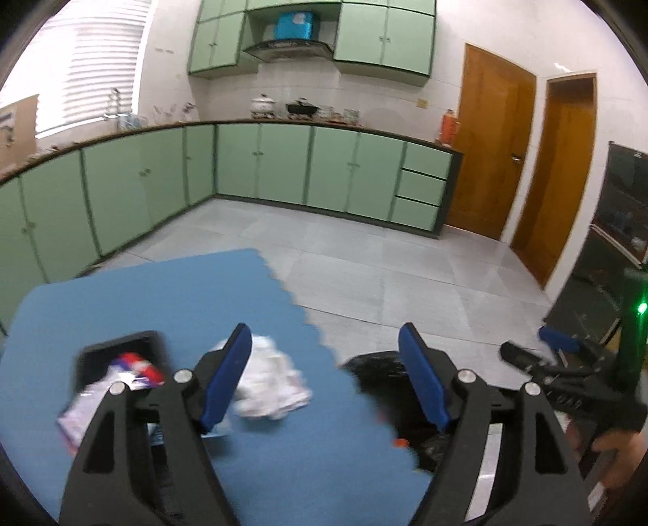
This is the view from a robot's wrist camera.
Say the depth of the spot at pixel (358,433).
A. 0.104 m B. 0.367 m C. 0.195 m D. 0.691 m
C.
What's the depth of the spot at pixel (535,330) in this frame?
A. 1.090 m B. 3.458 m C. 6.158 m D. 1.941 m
A.
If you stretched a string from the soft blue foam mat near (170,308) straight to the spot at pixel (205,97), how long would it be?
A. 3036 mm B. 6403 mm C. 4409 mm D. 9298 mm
A.
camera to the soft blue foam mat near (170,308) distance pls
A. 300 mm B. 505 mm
A.
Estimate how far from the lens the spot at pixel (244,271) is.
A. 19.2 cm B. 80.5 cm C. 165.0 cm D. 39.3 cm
D.
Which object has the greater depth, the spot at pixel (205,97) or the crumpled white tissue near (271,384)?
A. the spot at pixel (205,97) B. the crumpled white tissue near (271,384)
A.
